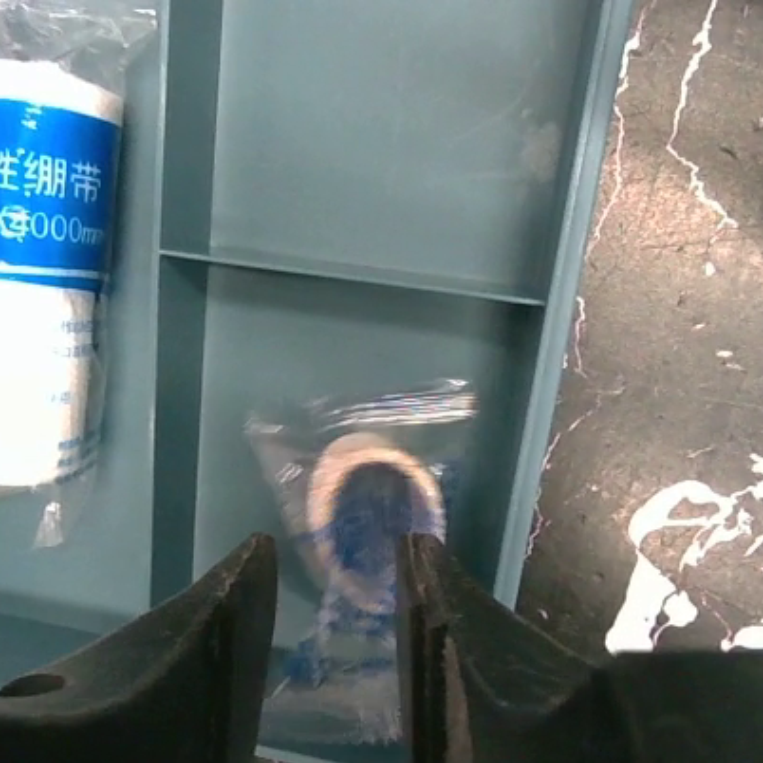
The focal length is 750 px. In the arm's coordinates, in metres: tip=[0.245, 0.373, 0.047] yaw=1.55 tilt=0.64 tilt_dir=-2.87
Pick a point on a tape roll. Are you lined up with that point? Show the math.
Tape roll: at (350, 454)
Spot straight below the gripper: (358, 509)
Error right in the picture ≈ -0.002 m
Error up in the picture ≈ 0.012 m
Picture right, in the arm's axes = (cos(yaw), sin(yaw)) = (cos(1.55), sin(1.55)) = (0.021, 1.000)
Picture up, in the arm's axes = (-sin(yaw), cos(yaw)) = (-1.000, 0.021)
Move = error right × picture right + error up × picture up = -0.002 × (0.021, 1.000) + 0.012 × (-1.000, 0.021) = (-0.012, -0.002) m
Goal = tip + move = (0.245, 0.373) + (-0.012, -0.002) = (0.233, 0.371) m
Distance to move = √((-0.012)² + (-0.002)²) = 0.012 m
Lined up (within 0.02 m)? 0.012 < 0.02, so yes
